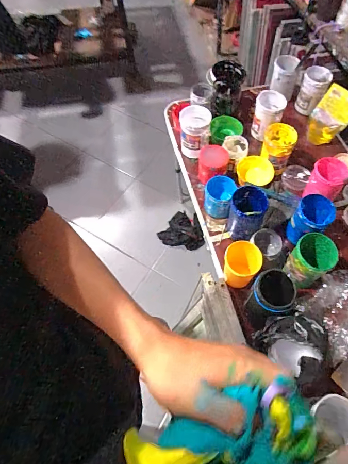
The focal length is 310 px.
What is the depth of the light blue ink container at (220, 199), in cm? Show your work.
Endpoints: (220, 175), (220, 219)
Physical size ≈ 13.0 cm
Apparent size = 219 - 175 = 44 px
Distance = focal length * physical size / apparent size = 310 * 13.0 / 44 = 91.6 cm
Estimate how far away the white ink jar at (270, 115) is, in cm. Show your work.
Endpoints: (275, 90), (256, 139)
Physical size ≈ 17.9 cm
Apparent size = sqrt((275 - 256)^2 + (139 - 90)^2) = 53 px
Distance = focal length * physical size / apparent size = 310 * 17.9 / 53 = 104.7 cm
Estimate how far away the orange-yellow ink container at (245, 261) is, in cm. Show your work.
Endpoints: (242, 240), (242, 288)
Physical size ≈ 12.1 cm
Apparent size = 288 - 240 = 48 px
Distance = focal length * physical size / apparent size = 310 * 12.1 / 48 = 78.1 cm
